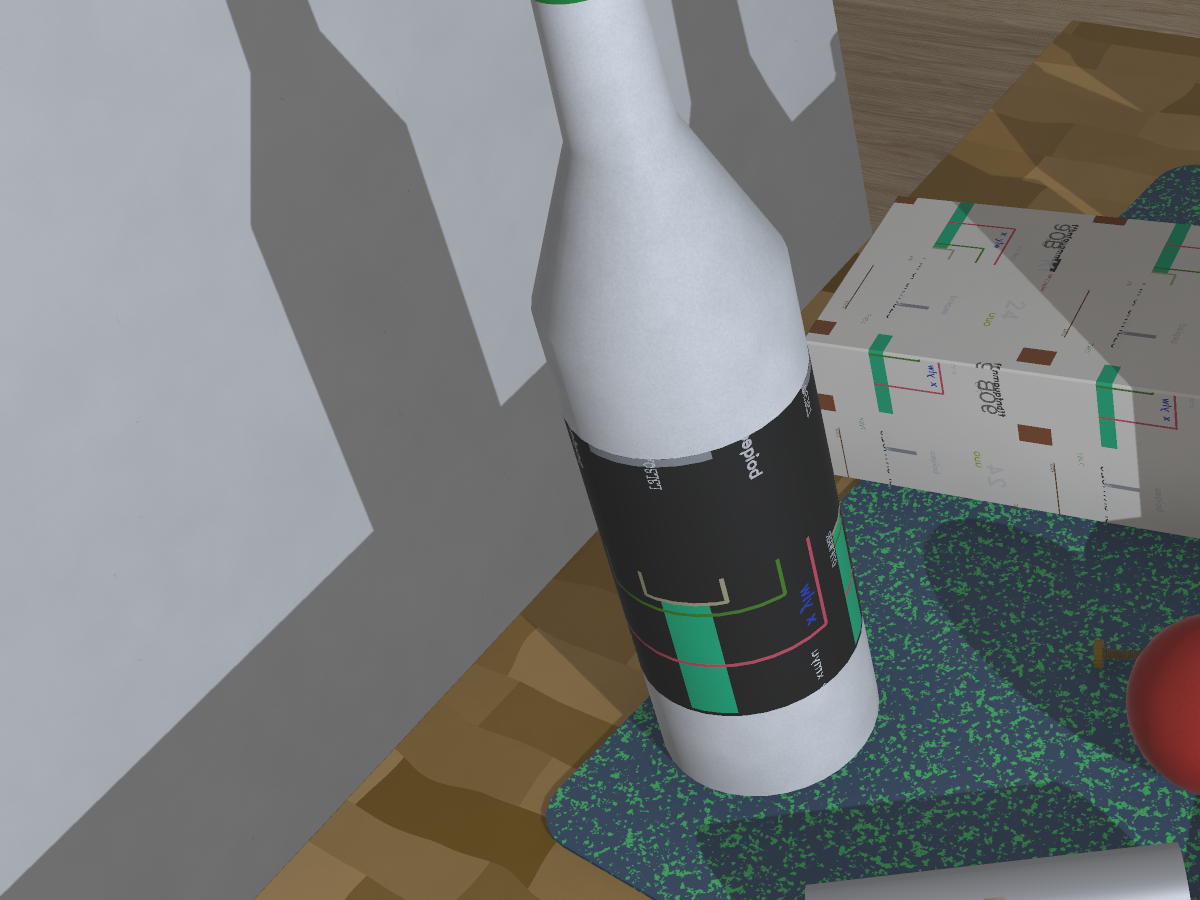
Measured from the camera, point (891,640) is 28.1 in away.
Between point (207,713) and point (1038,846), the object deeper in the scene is point (207,713).
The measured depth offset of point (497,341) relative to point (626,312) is 15.9 in.
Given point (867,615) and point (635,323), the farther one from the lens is point (867,615).
